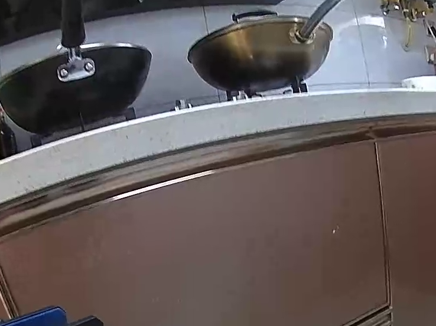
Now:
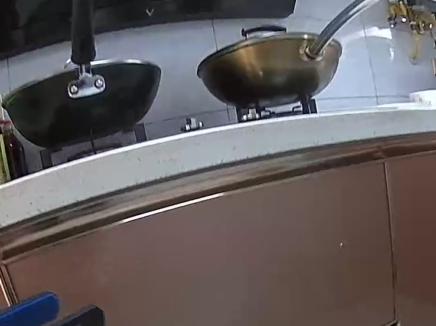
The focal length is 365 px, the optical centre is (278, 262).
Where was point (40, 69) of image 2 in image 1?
[30, 55]
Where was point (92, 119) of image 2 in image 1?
[82, 104]
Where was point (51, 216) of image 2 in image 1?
[40, 194]
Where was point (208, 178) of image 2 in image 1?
[198, 156]
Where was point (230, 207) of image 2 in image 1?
[220, 185]
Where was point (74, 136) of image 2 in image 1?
[64, 121]
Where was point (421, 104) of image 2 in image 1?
[413, 88]
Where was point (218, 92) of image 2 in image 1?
[209, 77]
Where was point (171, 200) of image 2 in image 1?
[160, 177]
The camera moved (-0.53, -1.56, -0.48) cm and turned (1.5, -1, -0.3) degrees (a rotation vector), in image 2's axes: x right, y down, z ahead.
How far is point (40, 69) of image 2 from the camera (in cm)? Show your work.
In image 1: (30, 55)
Lens distortion: too large to triangulate
Depth by eye: about 69.6 cm
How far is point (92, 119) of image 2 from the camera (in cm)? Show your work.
In image 1: (82, 104)
Lens distortion: too large to triangulate
Depth by eye: about 53.2 cm
